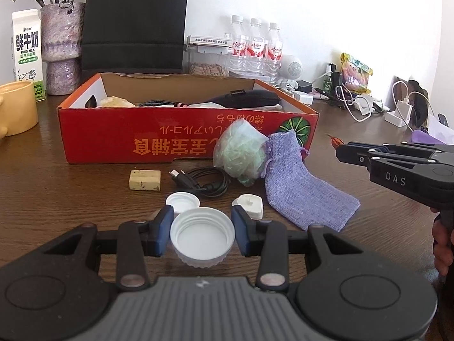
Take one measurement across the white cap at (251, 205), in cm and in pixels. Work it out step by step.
Actual size ≈ 2.6 cm
Edges: (239, 196), (262, 212)
Size in pixels = √((262 - 239)² + (212 - 196)²) = 28 px
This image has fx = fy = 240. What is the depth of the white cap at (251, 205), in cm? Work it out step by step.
Depth = focal length × actual size / size in pixels = 240 × 2.6 / 28 = 22.3 cm
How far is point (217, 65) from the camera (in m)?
0.593
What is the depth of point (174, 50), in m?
0.543
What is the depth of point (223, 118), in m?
0.266
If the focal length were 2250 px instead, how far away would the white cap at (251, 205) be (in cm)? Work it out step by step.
Depth = focal length × actual size / size in pixels = 2250 × 2.6 / 28 = 208.9 cm
